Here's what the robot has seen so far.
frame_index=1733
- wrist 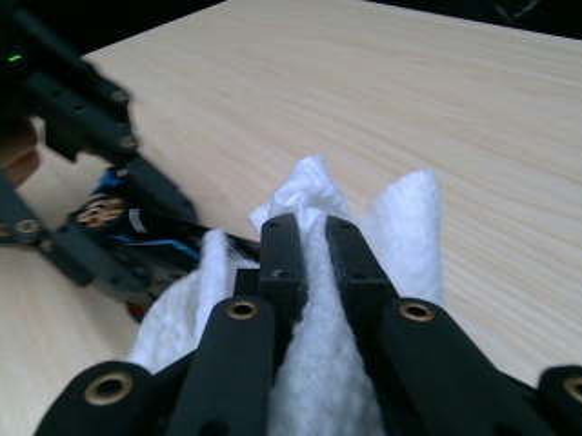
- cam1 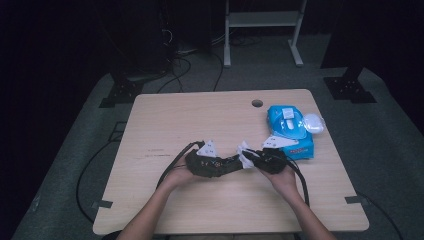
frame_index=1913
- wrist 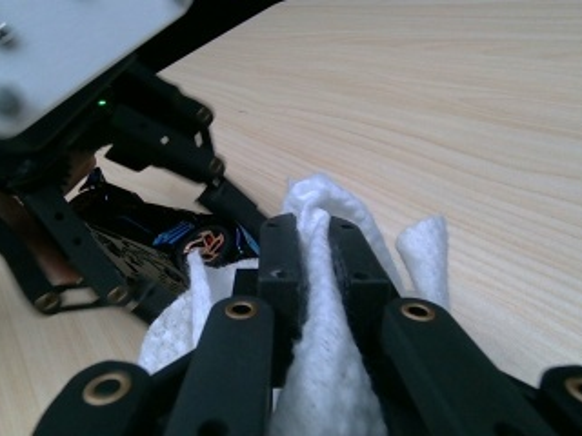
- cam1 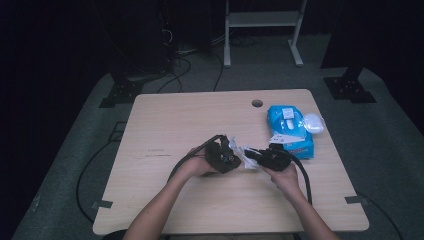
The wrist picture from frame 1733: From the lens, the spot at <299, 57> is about 38.8 cm away.
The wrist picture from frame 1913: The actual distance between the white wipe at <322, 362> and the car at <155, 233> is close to 10.8 cm.
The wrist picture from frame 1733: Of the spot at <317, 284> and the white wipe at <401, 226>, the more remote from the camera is the white wipe at <401, 226>.
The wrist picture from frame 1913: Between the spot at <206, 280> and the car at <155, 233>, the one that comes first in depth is the spot at <206, 280>.
